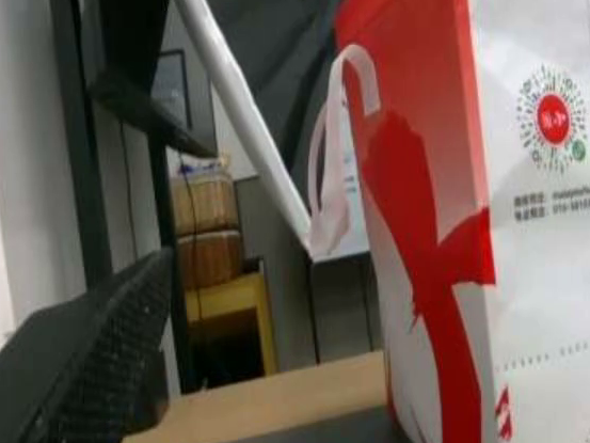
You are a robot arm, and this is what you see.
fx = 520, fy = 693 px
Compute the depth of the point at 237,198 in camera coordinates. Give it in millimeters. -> 2732 mm from the camera.
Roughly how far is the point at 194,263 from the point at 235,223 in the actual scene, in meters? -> 0.303 m or so.
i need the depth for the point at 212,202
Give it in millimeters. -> Somewhere near 2481 mm.
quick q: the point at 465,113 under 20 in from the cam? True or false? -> true
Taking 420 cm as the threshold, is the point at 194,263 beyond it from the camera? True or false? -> false
